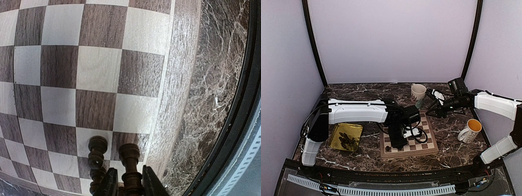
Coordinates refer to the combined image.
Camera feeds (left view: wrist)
| camera range to the board near x=102, y=81 (centimeters) | 9.5 |
| the spot at x=237, y=95/the spot at x=36, y=9 closer to camera | spot at x=36, y=9 |
| 3D distance between the spot at x=224, y=73 and the board near x=102, y=81 (centimeters) | 12.5 |
| camera depth of the spot at x=144, y=187 (centimeters) | 7.4 |
| the spot at x=66, y=78 vs the spot at x=224, y=73 closest | spot at x=66, y=78 |
| the spot at x=215, y=18 distance from lens (centimeters) | 10.6 |
| d(the spot at x=144, y=187, the spot at x=36, y=9) (centimeters) | 14.4 |
